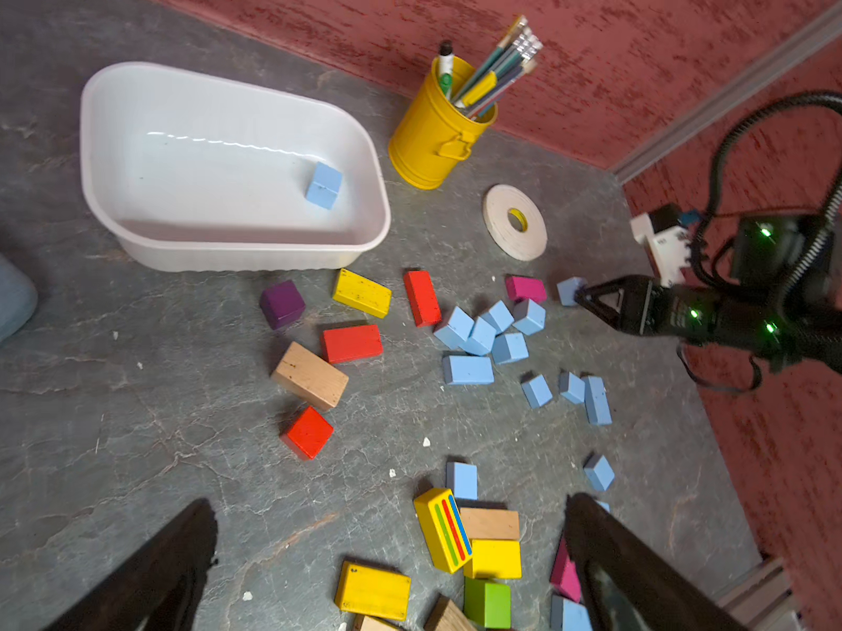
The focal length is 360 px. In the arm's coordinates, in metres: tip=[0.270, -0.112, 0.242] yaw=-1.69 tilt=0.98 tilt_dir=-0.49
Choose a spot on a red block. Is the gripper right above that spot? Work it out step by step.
Red block: pixel (354, 343)
Where the gripper would land: (254, 492)
Offset right in the image ≈ 0.074 m
Offset up in the image ≈ 0.125 m
Image right, in the arm's axes = (cos(yaw), sin(yaw)) = (cos(-1.69), sin(-1.69)) = (-0.119, -0.993)
Image up, in the arm's axes = (-sin(yaw), cos(yaw)) = (0.993, -0.119)
Move = offset right × image right + offset up × image up = 0.074 × (-0.119, -0.993) + 0.125 × (0.993, -0.119) = (0.115, -0.088) m
New position = tip + move = (0.270, -0.112) + (0.115, -0.088) = (0.385, -0.200) m
Length of the move = √(0.115² + (-0.088)²) = 0.145 m
Lined up (within 0.02 m)? 0.145 ≥ 0.02, so no
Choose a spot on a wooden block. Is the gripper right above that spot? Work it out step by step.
Wooden block: pixel (305, 373)
Where the gripper would land: (254, 492)
Offset right in the image ≈ 0.025 m
Offset up in the image ≈ 0.087 m
Image right, in the arm's axes = (cos(yaw), sin(yaw)) = (cos(-1.69), sin(-1.69)) = (-0.119, -0.993)
Image up, in the arm's axes = (-sin(yaw), cos(yaw)) = (0.993, -0.119)
Move = offset right × image right + offset up × image up = 0.025 × (-0.119, -0.993) + 0.087 × (0.993, -0.119) = (0.083, -0.035) m
New position = tip + move = (0.270, -0.112) + (0.083, -0.035) = (0.353, -0.147) m
Length of the move = √(0.083² + (-0.035)²) = 0.090 m
Lined up (within 0.02 m)? 0.090 ≥ 0.02, so no
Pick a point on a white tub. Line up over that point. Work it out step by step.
White tub: pixel (203, 150)
Where the gripper would land: (254, 492)
Offset right in the image ≈ -0.092 m
Offset up in the image ≈ 0.296 m
Image right, in the arm's axes = (cos(yaw), sin(yaw)) = (cos(-1.69), sin(-1.69)) = (-0.119, -0.993)
Image up, in the arm's axes = (-sin(yaw), cos(yaw)) = (0.993, -0.119)
Move = offset right × image right + offset up × image up = -0.092 × (-0.119, -0.993) + 0.296 × (0.993, -0.119) = (0.305, 0.056) m
New position = tip + move = (0.270, -0.112) + (0.305, 0.056) = (0.575, -0.056) m
Length of the move = √(0.305² + 0.056²) = 0.310 m
Lined up to begin with (within 0.02 m)? 0.310 ≥ 0.02, so no
